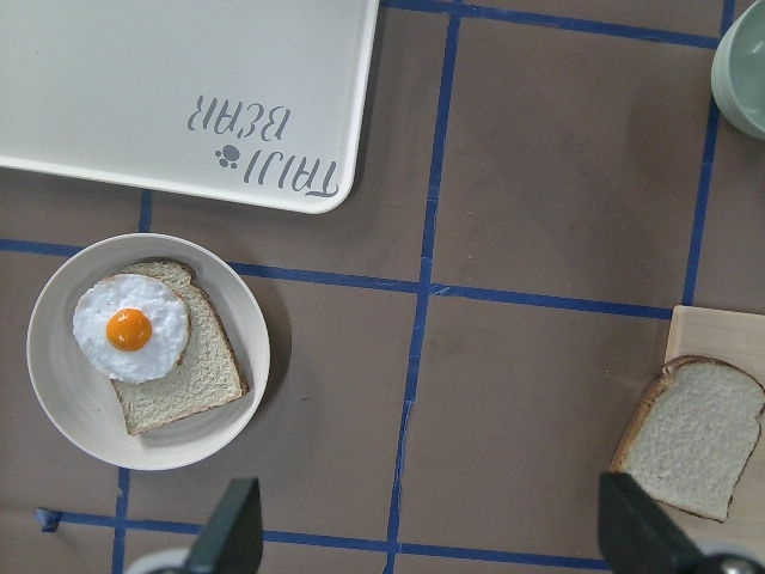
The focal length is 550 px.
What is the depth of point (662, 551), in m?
0.112
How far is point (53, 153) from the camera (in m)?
0.465
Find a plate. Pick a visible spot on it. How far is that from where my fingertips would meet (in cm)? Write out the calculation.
Where the fingertips would meet: at (427, 491), depth ≈ 16.0 cm
Plate: at (78, 400), depth ≈ 47.4 cm
Forward = object depth − fingertip depth = 47.4 − 16.0 = 31.4 cm
Right of the fingertips ≈ -27.8 cm
Down from the fingertips ≈ 4.0 cm
Total distance = √(forward² + right² + down²) = √(31.4² + (-27.8)² + 4.0²) = 42.1 cm
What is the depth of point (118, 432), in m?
0.480
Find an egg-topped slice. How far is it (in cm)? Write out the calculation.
Location: (132, 319)
Edges: (92, 287), (173, 368)
Span in pixels = √((173 − 92)² + (368 − 287)²) = 115 px
True span ≈ 9.4 cm
Distance = focal length × true span / span in pixels = 550 × 9.4 / 115 = 45.0 cm
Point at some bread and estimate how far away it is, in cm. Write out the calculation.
Location: (691, 435)
Edges: (664, 501), (720, 361)
Span in pixels = √((720 − 664)² + (501 − 361)²) = 151 px
True span ≈ 13.2 cm
Distance = focal length × true span / span in pixels = 550 × 13.2 / 151 = 48.1 cm
